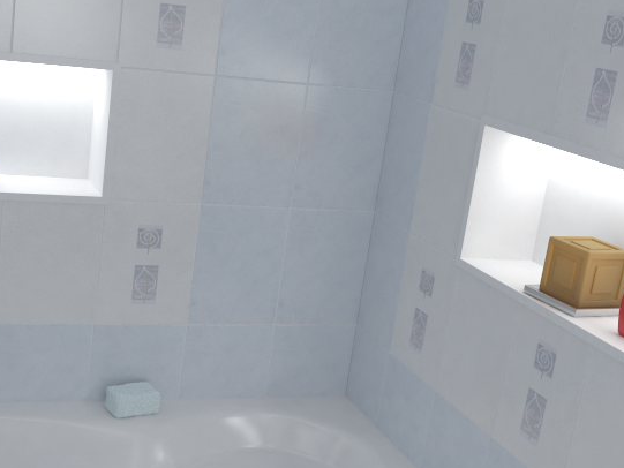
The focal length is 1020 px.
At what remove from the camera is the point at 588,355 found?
2004mm

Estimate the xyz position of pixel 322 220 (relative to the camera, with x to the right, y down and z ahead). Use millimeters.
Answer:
(27, -36, 2797)

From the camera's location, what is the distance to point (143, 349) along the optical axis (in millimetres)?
2699

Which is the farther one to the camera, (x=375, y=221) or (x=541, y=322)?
(x=375, y=221)

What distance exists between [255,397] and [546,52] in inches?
49.8

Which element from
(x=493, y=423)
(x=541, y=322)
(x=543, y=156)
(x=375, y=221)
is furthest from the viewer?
(x=375, y=221)

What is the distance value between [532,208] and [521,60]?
0.39 meters

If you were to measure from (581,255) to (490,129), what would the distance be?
411 millimetres

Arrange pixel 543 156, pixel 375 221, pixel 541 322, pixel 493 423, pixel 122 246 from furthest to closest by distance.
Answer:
pixel 375 221
pixel 122 246
pixel 543 156
pixel 493 423
pixel 541 322

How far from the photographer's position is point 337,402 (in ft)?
9.58

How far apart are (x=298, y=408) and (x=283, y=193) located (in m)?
0.61

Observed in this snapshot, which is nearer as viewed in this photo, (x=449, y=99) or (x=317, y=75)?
(x=449, y=99)

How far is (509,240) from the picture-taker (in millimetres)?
2466

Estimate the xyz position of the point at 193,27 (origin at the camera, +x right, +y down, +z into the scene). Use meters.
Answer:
(-0.29, -0.51, 2.52)

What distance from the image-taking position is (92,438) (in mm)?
2542

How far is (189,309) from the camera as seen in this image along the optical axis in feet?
8.92

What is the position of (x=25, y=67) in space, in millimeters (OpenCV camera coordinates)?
(-729, -426, 2574)

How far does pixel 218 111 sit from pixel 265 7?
0.28 metres

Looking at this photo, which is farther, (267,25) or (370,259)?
(370,259)

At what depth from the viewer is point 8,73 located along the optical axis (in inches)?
101

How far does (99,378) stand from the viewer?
267 centimetres

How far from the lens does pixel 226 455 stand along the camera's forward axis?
2687 millimetres

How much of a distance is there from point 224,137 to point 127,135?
0.25 meters
